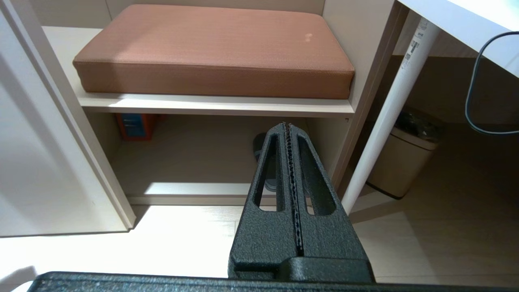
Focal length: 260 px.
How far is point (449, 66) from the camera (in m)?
1.129
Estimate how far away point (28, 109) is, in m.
0.515
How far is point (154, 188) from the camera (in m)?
0.895
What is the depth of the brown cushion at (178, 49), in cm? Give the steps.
Real span ≈ 66.0 cm
Opposite edges: (84, 47), (345, 54)
Span in the image = √((345 - 84)² + (54 - 47)²) = 261 px
Depth = focal length · real span / span in the image = 260 · 66.0 / 261 = 65.7 cm
